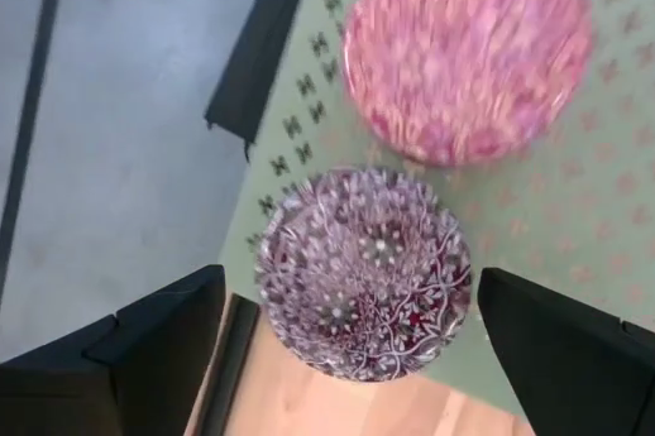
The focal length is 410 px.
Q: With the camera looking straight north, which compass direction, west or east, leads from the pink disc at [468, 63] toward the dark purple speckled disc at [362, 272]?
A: west
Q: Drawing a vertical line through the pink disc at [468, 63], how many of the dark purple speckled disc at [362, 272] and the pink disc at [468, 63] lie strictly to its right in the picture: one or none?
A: none
